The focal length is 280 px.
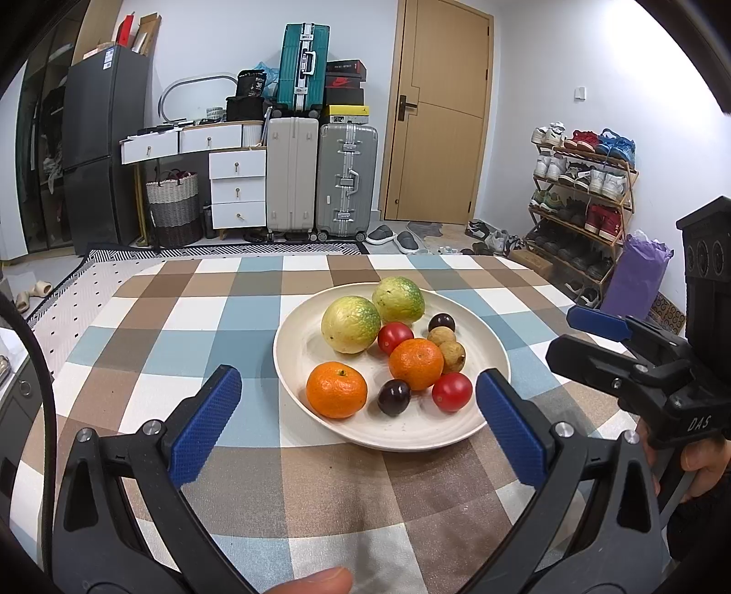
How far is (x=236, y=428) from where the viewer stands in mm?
191

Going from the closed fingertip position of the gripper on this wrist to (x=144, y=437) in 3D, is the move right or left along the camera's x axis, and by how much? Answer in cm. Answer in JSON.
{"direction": "left", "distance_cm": 6.0}

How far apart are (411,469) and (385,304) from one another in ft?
0.572

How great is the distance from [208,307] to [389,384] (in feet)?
0.824

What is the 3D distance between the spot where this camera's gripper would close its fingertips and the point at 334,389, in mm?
79

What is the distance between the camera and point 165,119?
1530 mm

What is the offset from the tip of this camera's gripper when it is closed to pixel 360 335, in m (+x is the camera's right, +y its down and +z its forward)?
(0.003, 0.009, 0.124)

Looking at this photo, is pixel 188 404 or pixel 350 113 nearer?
pixel 188 404

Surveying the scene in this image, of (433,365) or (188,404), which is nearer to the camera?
(188,404)

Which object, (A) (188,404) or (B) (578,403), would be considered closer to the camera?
(A) (188,404)

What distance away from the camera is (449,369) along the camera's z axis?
247 millimetres

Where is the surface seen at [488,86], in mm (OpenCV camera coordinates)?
(1261, -1943, 1984)

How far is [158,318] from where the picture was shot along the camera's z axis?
294 mm

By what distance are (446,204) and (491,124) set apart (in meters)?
0.977

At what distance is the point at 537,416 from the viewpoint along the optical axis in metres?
0.068

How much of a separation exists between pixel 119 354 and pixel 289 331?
0.209 metres

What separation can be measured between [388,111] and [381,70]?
393mm

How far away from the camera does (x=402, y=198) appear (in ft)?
8.056

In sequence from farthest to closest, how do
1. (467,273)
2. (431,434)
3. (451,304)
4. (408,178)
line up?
(408,178)
(467,273)
(451,304)
(431,434)

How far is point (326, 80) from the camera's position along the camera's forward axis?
58.89 inches

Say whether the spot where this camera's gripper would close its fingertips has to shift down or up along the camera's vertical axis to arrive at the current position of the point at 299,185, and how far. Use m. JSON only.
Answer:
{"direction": "up", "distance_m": 0.689}

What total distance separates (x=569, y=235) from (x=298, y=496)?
6.994ft

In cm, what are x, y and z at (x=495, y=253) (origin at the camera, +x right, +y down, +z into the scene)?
(108.7, -26.3, 201.5)

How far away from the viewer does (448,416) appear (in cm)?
21.6

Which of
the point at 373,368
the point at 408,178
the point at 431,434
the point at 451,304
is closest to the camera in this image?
the point at 431,434

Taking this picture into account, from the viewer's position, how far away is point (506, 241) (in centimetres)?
203.5

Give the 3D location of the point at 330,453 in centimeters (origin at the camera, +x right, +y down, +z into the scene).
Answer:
(-2.1, 12.6, 18.6)
